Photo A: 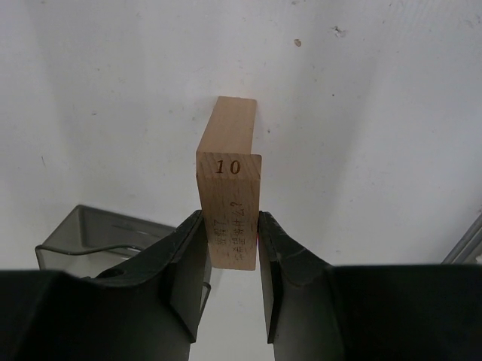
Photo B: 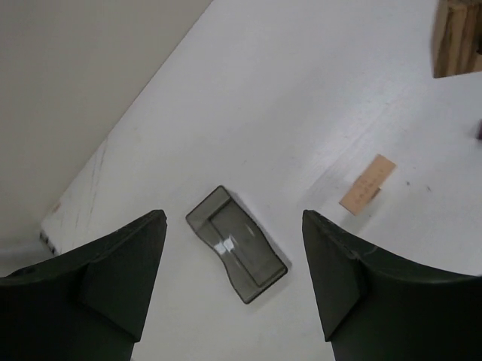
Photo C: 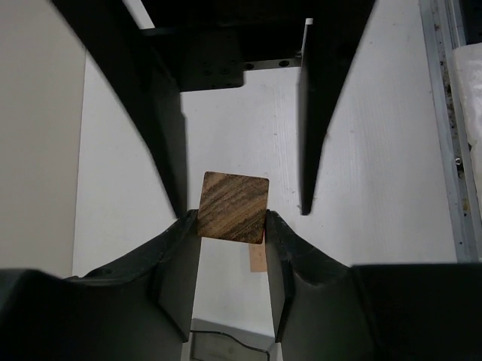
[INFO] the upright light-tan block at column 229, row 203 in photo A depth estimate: 12.6 centimetres
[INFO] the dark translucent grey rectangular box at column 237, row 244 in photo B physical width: 7.8 centimetres
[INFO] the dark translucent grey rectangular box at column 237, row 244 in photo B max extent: 16.9 centimetres
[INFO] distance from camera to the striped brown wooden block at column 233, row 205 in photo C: 13.0 centimetres
